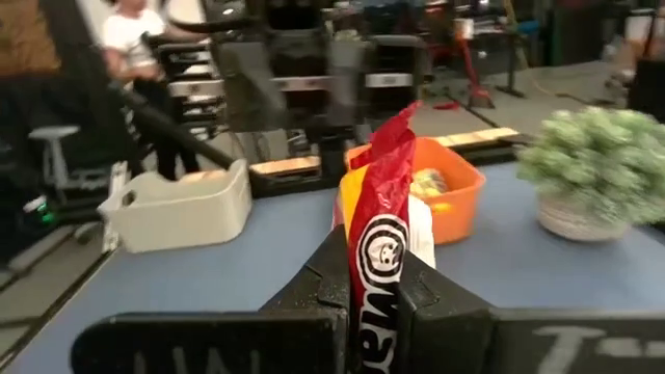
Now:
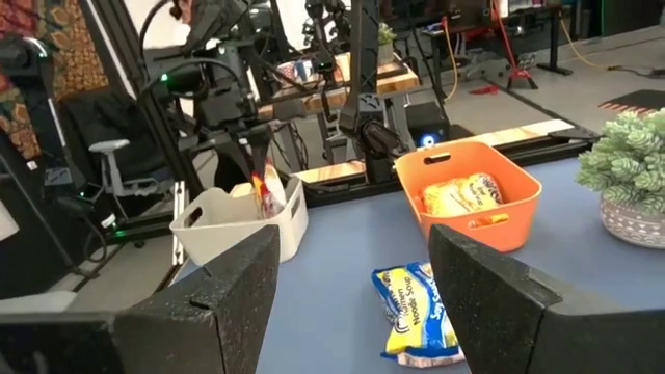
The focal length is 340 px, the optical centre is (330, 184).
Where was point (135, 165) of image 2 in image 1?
[83, 154]
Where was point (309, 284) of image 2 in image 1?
[247, 271]
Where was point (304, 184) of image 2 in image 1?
[254, 171]
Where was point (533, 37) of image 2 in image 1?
[494, 61]
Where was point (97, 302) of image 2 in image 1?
[26, 302]
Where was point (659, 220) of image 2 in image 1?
[587, 214]
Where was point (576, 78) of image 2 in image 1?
[529, 101]
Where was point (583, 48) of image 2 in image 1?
[537, 75]
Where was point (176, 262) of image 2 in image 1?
[106, 249]
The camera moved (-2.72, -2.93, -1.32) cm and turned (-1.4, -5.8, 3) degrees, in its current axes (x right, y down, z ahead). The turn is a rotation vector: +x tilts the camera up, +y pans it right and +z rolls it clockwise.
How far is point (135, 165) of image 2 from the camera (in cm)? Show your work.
Same point in image 1: (83, 154)
Lens distortion: small
Without the rotation = (83, 154) rotated by (1.4, 5.8, -3) degrees = (130, 159)
Parallax in y = 159 - 165 = -6 px, too small to triangulate
Estimated depth ~ 218.1 cm
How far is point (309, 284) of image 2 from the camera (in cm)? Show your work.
Same point in image 1: (247, 271)
Lens distortion: small
Without the rotation = (247, 271) rotated by (1.4, 5.8, -3) degrees = (287, 264)
Parallax in x = 287 - 309 = -22 px
Pixels from centre = 287 - 330 = -43 px
Depth = (focal length * move right - pixels from centre * move ahead) / parallax = (340 * (-2.72) - (-43) * (-1.32)) / (-22) = (-924.8 - 56.76) / (-22) = -981.56 / (-22) = 44.6 cm
